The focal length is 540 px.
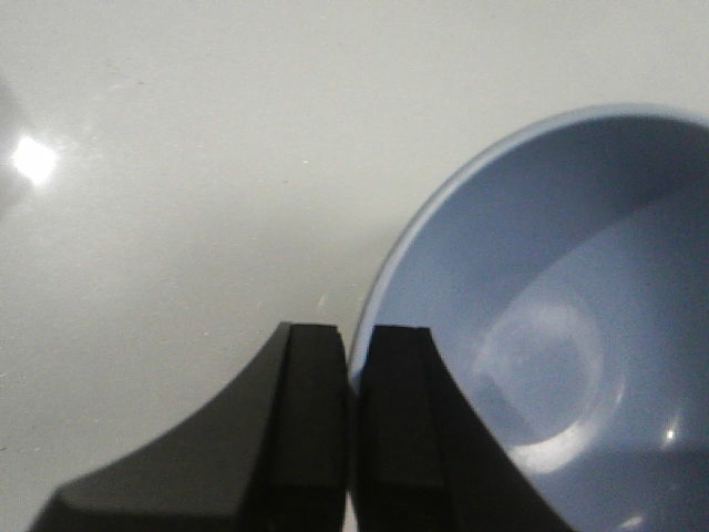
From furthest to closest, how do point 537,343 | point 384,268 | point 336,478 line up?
point 537,343
point 384,268
point 336,478

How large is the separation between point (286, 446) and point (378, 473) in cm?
1.5

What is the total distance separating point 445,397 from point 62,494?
0.056m

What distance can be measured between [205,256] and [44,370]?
0.097 metres

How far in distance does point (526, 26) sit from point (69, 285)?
0.298 meters

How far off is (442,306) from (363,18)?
0.224 metres

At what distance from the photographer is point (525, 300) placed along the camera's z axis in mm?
163

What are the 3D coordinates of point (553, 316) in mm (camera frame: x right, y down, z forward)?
(59, 23, 164)

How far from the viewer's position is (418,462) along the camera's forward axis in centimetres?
7.5

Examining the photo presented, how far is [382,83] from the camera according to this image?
31.6 centimetres

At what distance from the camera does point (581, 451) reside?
0.163 meters

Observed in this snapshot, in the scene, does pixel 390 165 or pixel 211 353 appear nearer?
pixel 211 353

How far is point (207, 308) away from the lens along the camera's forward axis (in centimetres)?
29.0

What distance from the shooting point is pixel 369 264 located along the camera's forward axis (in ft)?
0.988

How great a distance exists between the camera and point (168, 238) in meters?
0.293

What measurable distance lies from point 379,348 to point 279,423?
28 mm

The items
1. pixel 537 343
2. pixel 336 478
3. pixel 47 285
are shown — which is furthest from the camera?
pixel 47 285

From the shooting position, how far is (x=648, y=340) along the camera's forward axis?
163 mm

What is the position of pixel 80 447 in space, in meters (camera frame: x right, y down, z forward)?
(-0.138, 0.103, 0.274)

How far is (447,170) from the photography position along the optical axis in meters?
0.313

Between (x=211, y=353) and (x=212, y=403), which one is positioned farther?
(x=211, y=353)

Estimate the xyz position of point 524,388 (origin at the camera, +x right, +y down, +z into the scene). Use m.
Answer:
(0.051, 0.044, 0.164)
